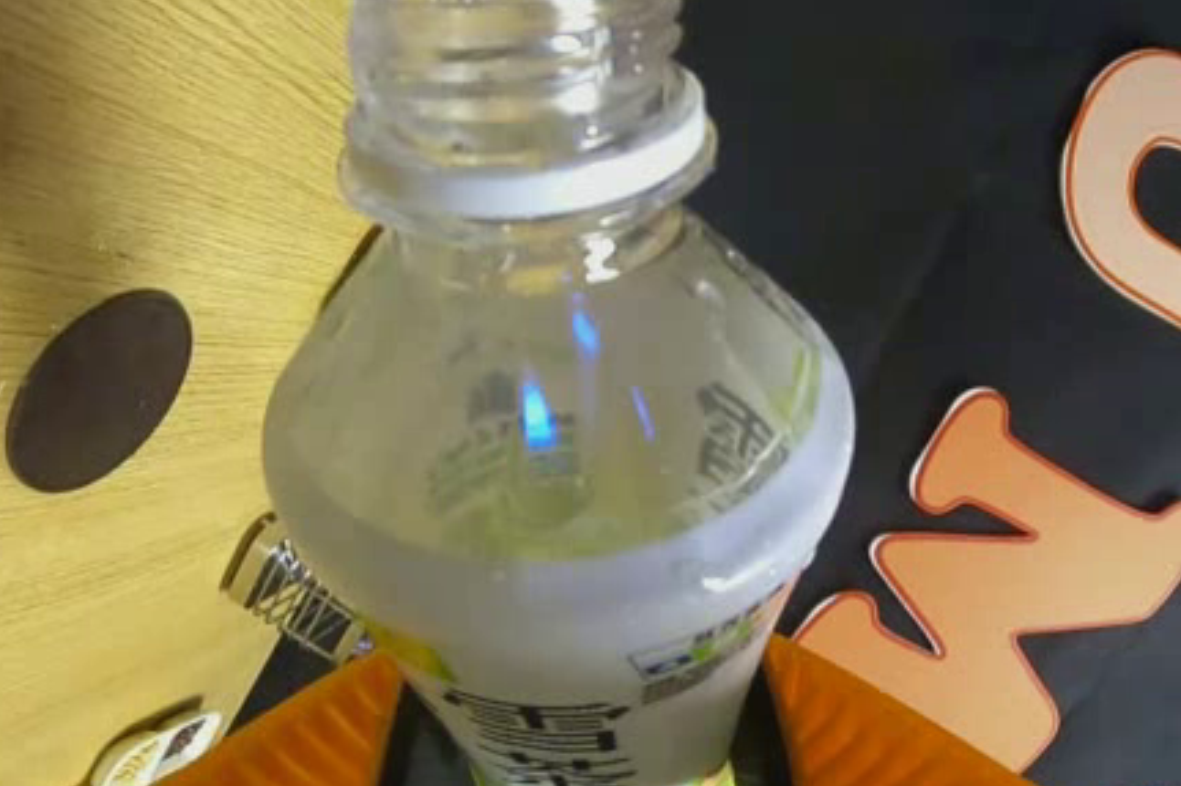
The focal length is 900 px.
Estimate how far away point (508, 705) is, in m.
0.09
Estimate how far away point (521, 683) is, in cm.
8.0
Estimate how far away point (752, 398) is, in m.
0.08
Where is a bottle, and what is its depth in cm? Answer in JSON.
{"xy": [565, 401], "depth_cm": 7.6}
